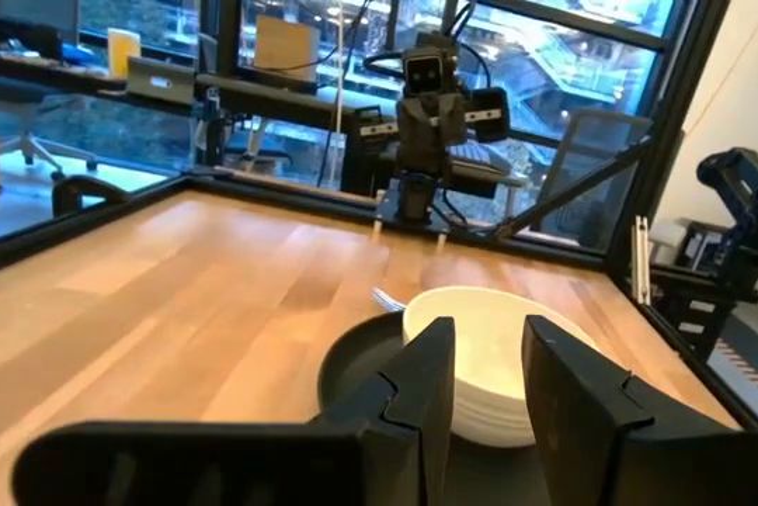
the bowl at [490, 311] ahead of fingertips along the approach axis	10.0 inches
